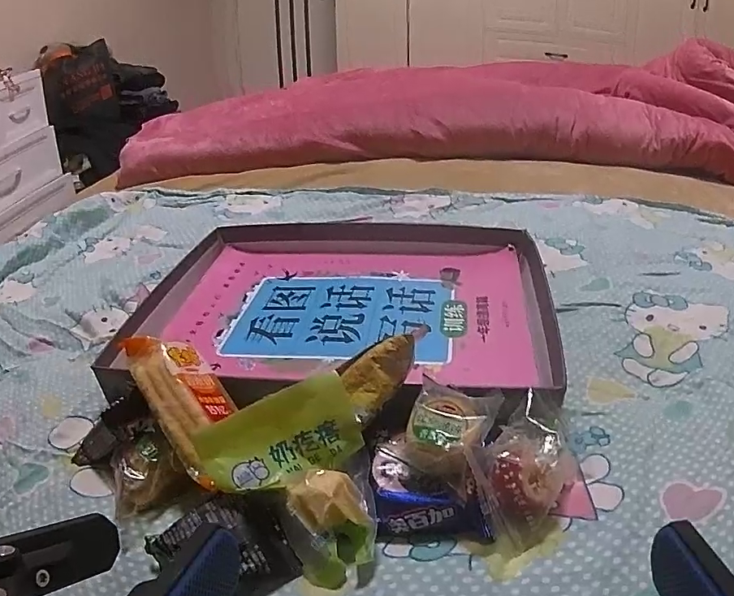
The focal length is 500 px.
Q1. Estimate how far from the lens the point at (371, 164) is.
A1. Roughly 72.6 centimetres from the viewpoint.

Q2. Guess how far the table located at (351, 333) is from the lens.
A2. I'd need a view that shows the table, and this one doesn't.

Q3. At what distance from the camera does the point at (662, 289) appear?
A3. Close to 38.3 centimetres.

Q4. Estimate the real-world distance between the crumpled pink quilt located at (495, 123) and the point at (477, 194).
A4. Approximately 22.0 centimetres.

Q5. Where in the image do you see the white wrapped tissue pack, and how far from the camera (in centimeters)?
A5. There isn't a white wrapped tissue pack in this view.

